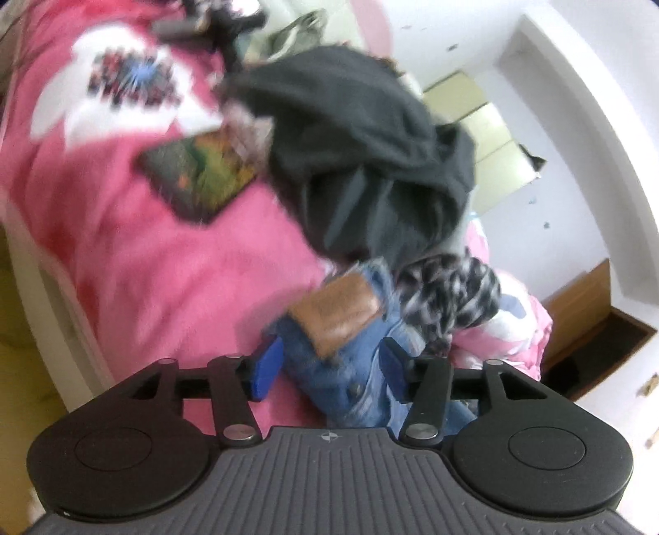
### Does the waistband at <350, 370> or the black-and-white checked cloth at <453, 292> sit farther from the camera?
The black-and-white checked cloth

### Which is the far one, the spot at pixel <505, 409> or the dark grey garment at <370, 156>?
The dark grey garment at <370, 156>

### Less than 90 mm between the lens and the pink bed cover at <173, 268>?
No

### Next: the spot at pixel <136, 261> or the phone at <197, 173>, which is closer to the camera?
The spot at pixel <136, 261>

